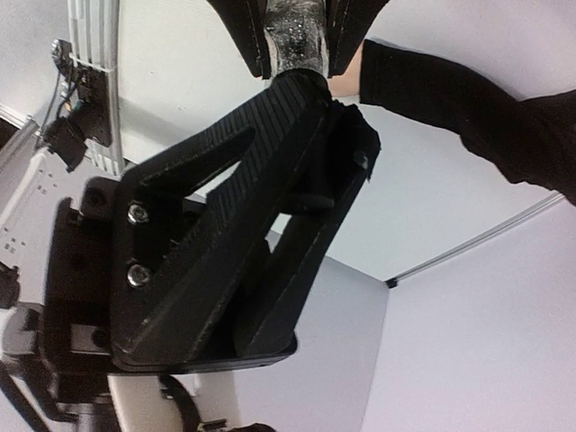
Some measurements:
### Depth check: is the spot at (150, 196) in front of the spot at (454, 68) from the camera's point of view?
yes

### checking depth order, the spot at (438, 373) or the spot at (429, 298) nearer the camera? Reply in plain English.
The spot at (438, 373), I think.

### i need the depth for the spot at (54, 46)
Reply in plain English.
Maybe 36.0 centimeters.

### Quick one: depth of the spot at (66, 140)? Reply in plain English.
40.5 centimeters from the camera.

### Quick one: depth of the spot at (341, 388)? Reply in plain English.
Roughly 64.2 centimeters.

